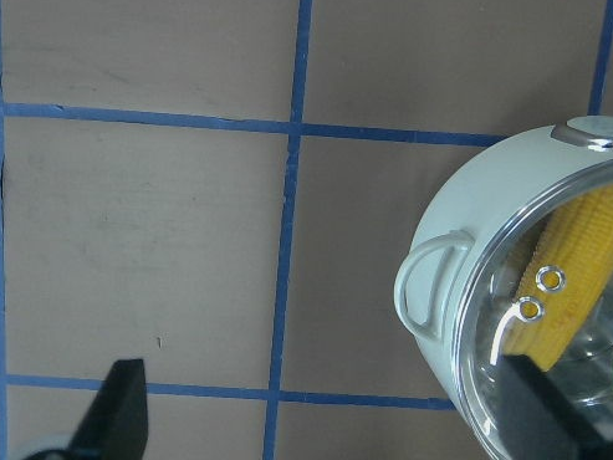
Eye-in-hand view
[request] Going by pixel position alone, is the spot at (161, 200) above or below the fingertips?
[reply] Above.
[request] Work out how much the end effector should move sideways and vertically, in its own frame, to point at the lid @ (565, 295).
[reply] Right by 0.190 m / down by 0.058 m.
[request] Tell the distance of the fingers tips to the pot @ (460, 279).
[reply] 0.217 m.
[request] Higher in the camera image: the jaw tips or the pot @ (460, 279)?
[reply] The pot @ (460, 279).
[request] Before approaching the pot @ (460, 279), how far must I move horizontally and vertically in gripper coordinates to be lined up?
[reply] Right by 0.103 m / down by 0.033 m.
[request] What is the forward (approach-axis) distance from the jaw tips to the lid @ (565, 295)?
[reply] 0.231 m.
